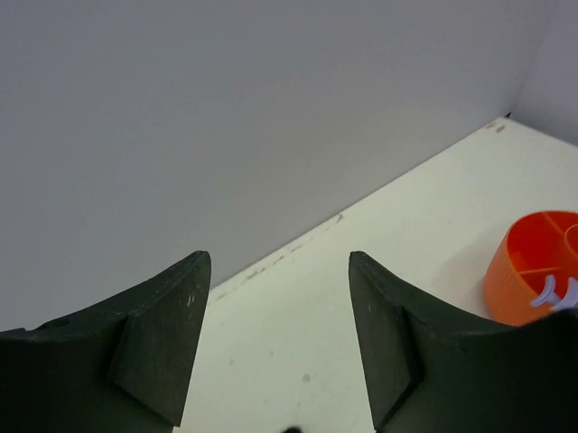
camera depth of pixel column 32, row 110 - 233 mm
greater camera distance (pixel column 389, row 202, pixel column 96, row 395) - Pixel column 389, row 202
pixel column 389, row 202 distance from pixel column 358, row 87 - 197 mm
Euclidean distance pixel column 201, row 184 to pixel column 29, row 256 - 156 mm
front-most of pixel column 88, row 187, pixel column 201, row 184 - Pixel column 88, row 187
